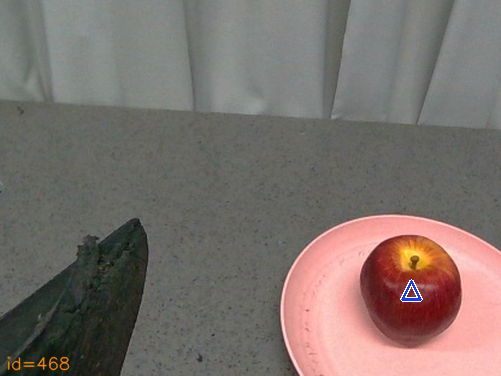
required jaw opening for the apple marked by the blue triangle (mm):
76
